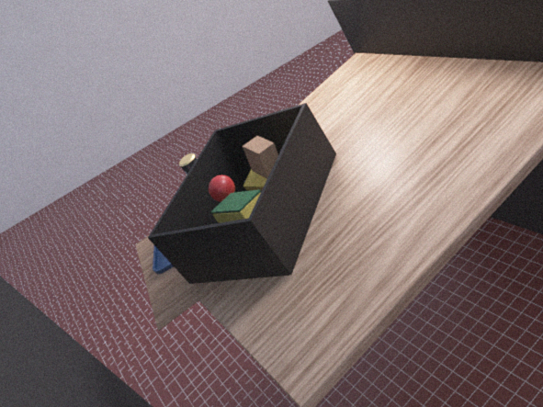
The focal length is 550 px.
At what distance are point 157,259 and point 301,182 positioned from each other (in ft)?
1.617

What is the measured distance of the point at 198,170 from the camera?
4.648ft

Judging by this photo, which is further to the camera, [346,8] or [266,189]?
[346,8]

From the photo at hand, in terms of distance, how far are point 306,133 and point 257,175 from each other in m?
0.191

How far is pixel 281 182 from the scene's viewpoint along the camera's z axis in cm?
119.4

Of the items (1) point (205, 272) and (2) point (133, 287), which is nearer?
(1) point (205, 272)

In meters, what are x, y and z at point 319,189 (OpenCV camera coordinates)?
(0.115, -0.033, 1.323)

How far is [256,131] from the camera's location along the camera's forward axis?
57.02 inches

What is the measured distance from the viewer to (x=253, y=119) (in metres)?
1.425

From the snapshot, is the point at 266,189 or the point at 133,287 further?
the point at 133,287

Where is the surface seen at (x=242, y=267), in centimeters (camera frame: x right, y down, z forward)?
(-6.5, 14.2, 121.3)

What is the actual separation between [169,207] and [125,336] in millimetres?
1434

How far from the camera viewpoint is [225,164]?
4.953 feet

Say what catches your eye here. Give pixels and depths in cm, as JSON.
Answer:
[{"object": "sponge", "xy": [236, 206], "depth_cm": 118.9}, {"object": "box", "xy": [261, 155], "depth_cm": 133.6}]

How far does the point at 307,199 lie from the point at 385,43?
2.190ft

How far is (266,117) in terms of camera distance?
140.0cm

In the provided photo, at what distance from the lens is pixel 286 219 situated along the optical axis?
1.187m

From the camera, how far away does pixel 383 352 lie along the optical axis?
175.7cm
